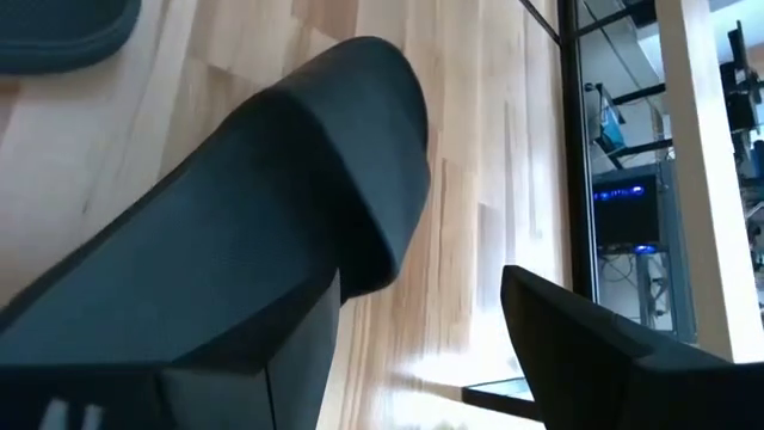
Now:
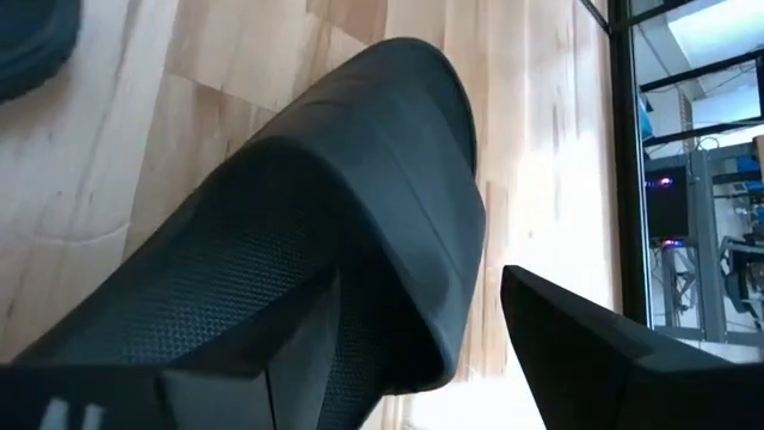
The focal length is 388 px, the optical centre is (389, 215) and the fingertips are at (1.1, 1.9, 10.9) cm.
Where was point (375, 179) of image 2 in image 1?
[348, 134]
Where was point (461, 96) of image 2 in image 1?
[416, 87]
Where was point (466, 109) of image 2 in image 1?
[419, 96]
